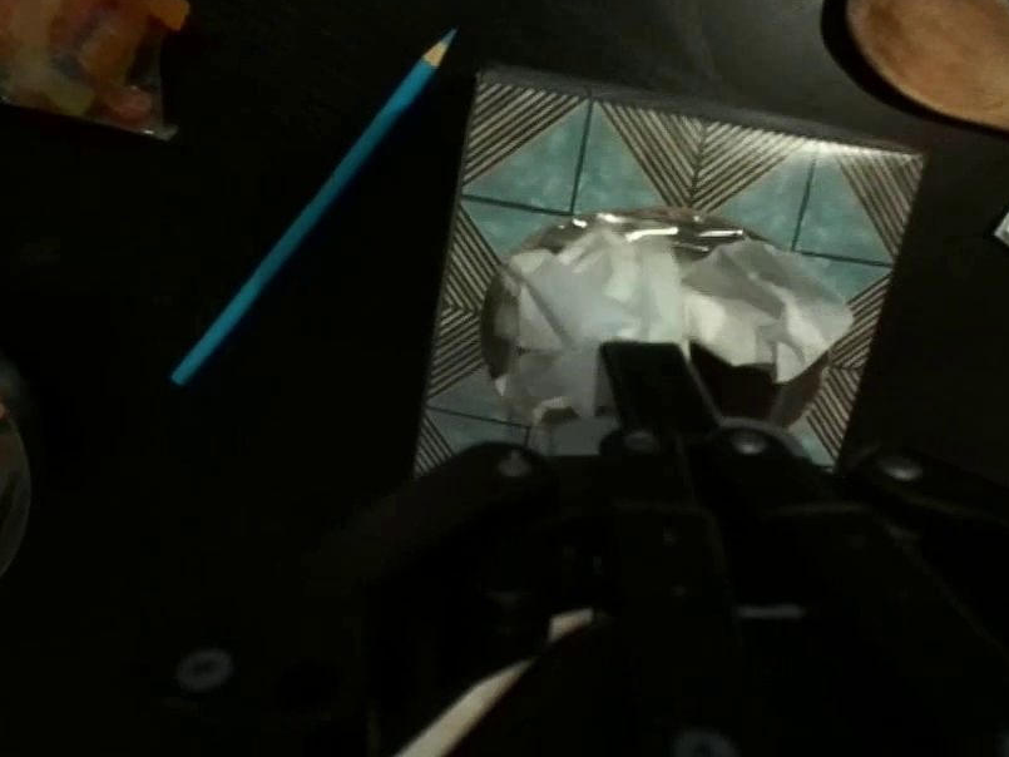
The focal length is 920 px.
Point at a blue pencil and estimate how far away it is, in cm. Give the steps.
Pixel: (425, 69)
Opposite edges: (177, 384), (454, 33)
Size in pixels = sqrt((454 - 177)**2 + (384 - 33)**2) = 447 px
Physical size ~ 17.4 cm
Depth = focal length * physical size / size in pixels = 920 * 17.4 / 447 = 35.8 cm
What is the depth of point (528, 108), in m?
0.218
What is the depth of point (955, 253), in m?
0.357
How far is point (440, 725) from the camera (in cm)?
11.1
